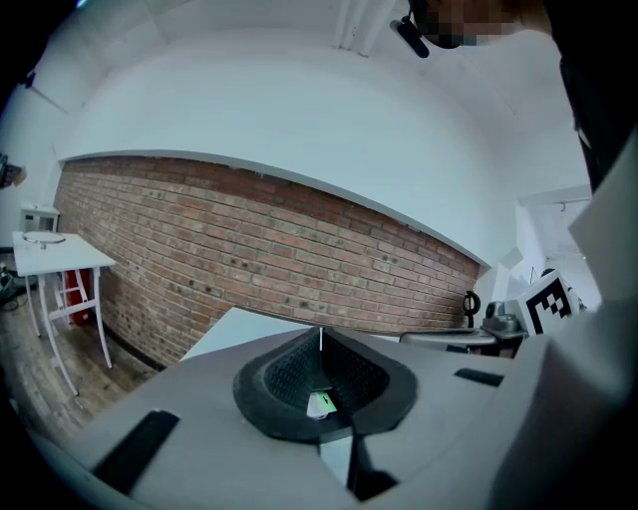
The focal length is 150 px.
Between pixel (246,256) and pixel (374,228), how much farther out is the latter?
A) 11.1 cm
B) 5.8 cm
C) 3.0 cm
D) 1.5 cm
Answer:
A
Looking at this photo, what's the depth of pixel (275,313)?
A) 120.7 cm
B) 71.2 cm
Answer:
B
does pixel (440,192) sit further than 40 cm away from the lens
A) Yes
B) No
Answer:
A
